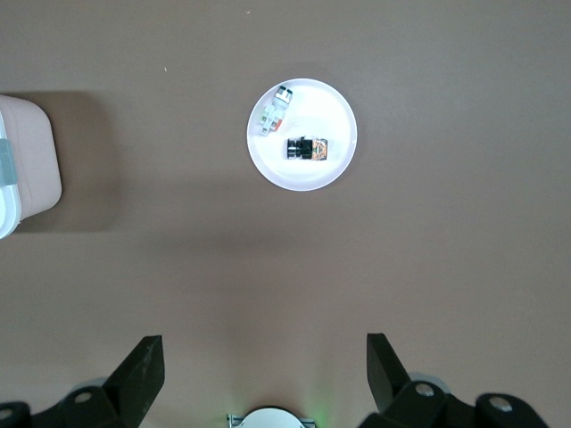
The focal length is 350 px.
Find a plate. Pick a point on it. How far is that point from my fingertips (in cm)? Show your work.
Where the fingertips would meet: at (264, 341), depth ≈ 16.4 cm
Plate: at (318, 113), depth ≈ 57.6 cm
Forward = object depth − fingertip depth = 57.6 − 16.4 = 41.2 cm
Right of the fingertips ≈ 6.2 cm
Down from the fingertips ≈ -23.0 cm
Distance = √(forward² + right² + down²) = √(41.2² + 6.2² + (-23.0)²) = 47.6 cm
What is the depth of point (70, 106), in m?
0.607
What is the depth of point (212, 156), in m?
0.611
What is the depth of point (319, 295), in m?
0.658
